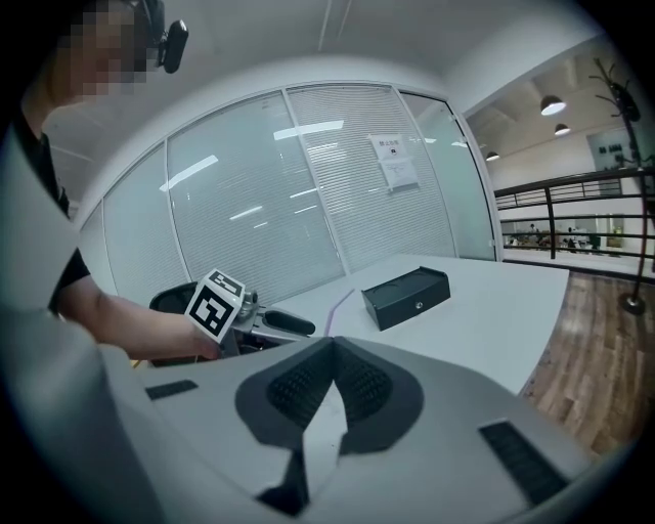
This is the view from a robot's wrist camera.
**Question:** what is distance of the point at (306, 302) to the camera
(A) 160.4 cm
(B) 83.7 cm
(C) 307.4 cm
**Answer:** (B)

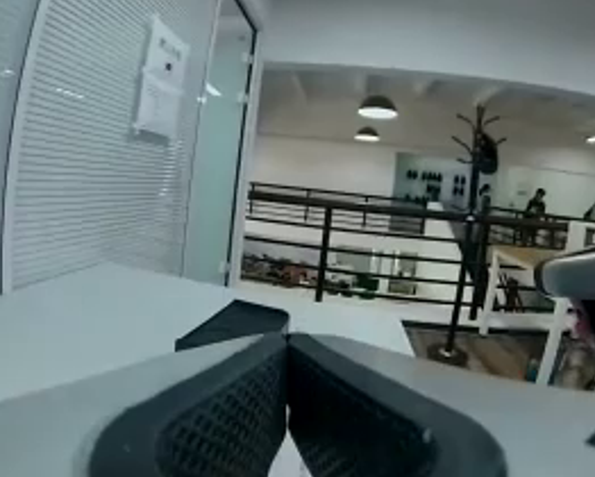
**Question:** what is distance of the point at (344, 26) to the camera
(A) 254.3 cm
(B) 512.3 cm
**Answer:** (A)

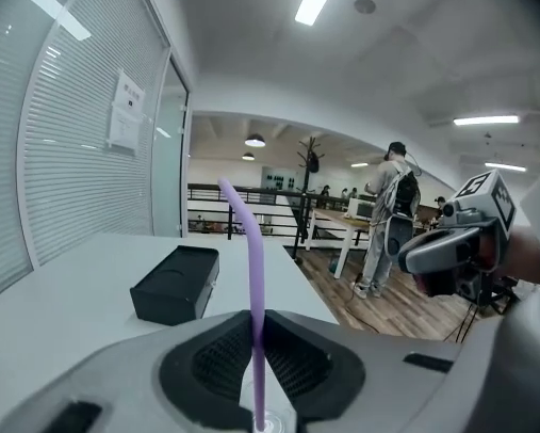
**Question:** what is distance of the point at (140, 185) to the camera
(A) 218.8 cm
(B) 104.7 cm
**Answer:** (B)

